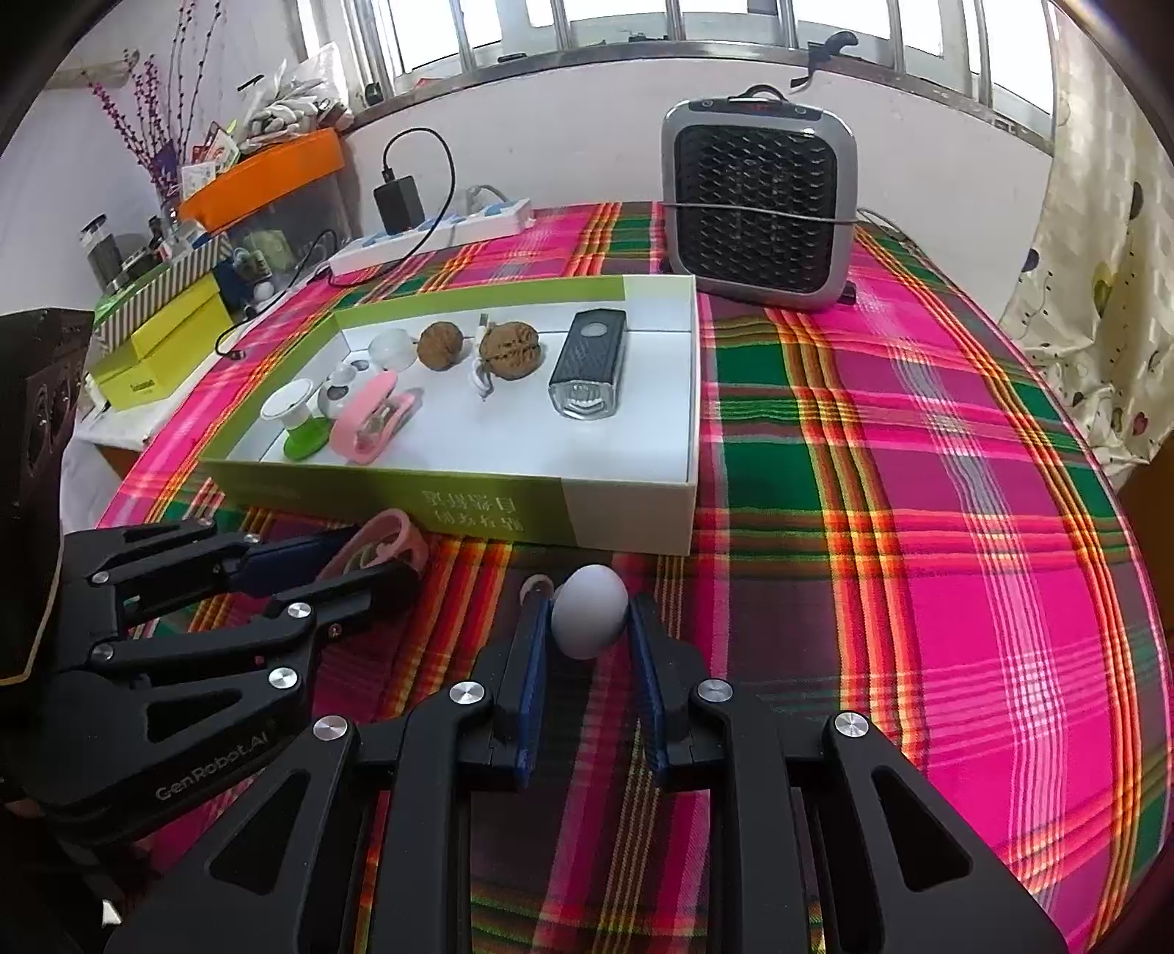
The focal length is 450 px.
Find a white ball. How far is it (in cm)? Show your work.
Pixel: (588, 610)
Opposite edges: (579, 659), (598, 565)
Size in the image = sqrt((598 - 579)**2 + (659 - 565)**2) = 96 px
Actual size ~ 2.5 cm
Distance = focal length * actual size / size in the image = 450 * 2.5 / 96 = 11.7 cm
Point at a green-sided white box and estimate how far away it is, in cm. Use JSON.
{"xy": [609, 485], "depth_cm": 12.4}
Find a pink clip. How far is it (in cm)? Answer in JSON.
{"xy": [368, 422], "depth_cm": 19.0}
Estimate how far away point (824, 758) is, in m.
0.061
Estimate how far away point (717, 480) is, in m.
0.166
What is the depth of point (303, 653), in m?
0.094
